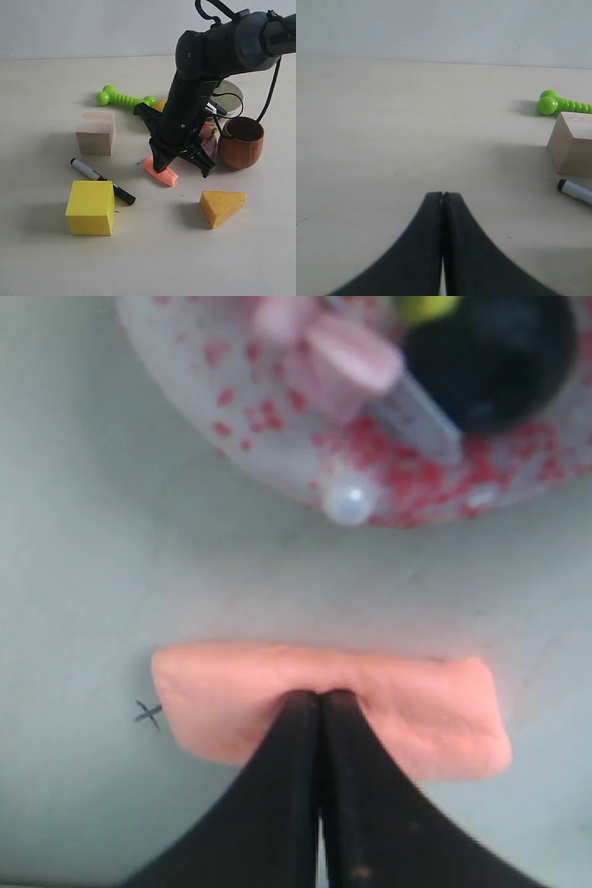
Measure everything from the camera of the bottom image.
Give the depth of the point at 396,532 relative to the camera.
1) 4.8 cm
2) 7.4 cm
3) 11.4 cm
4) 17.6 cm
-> 3
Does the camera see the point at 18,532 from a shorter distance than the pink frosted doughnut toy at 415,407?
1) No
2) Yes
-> 1
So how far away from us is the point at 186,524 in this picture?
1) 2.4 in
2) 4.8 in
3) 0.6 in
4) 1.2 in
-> 2
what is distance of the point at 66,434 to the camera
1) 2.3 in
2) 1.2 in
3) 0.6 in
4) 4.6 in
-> 4
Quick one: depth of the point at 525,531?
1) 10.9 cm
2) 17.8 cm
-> 1
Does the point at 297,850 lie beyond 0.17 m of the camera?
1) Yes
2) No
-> 2
